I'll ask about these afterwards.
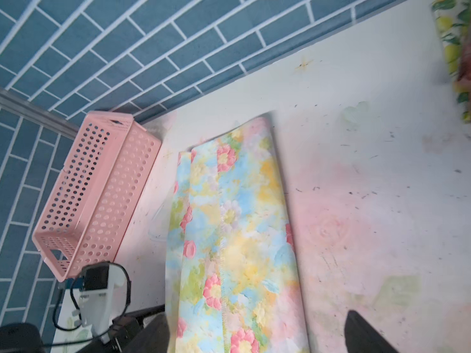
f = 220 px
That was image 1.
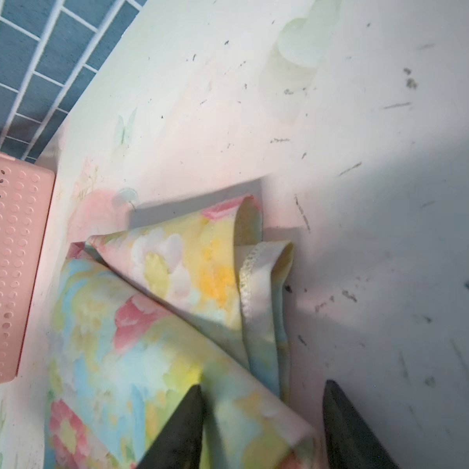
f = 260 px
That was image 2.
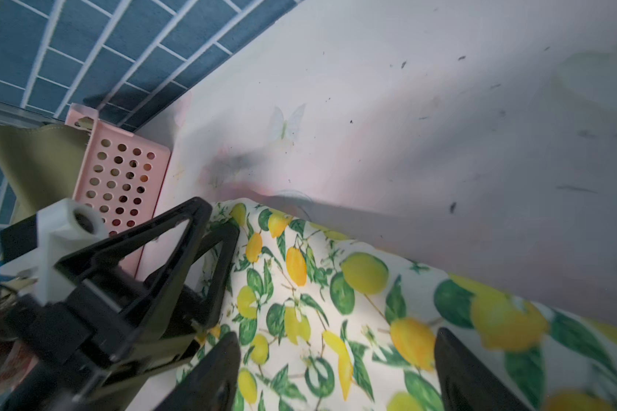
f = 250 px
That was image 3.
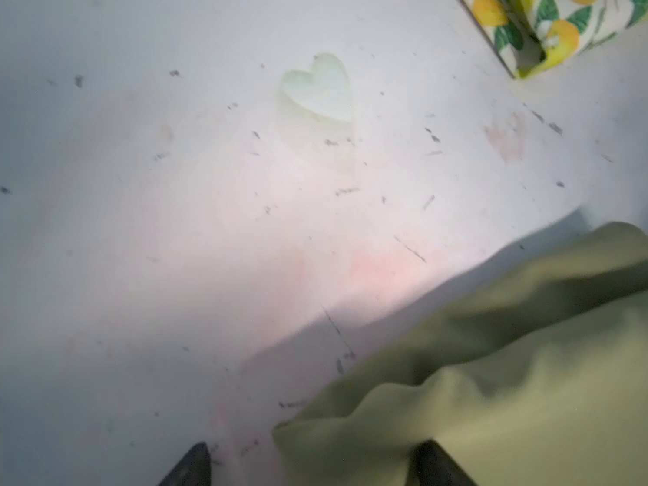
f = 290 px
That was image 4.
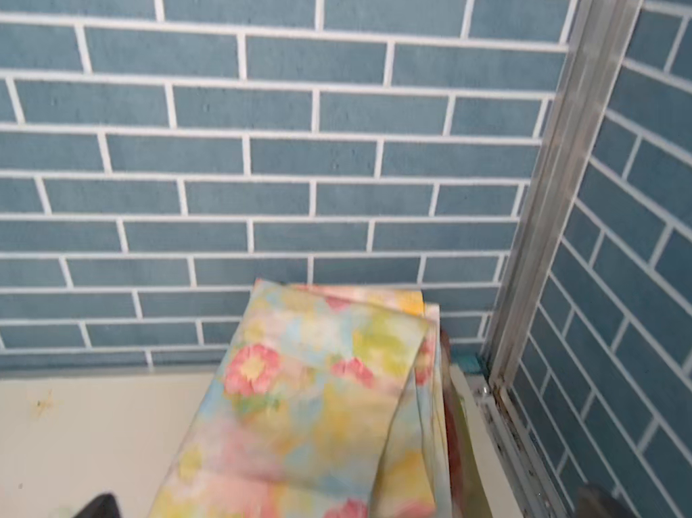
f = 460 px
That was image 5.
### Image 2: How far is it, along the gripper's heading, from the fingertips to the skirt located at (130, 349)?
2.0 cm

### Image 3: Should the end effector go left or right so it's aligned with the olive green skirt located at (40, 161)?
left

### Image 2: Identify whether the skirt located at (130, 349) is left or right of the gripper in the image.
left

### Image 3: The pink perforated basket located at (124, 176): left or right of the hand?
left

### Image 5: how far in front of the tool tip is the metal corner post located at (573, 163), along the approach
35.7 cm

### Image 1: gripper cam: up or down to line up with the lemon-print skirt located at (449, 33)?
up

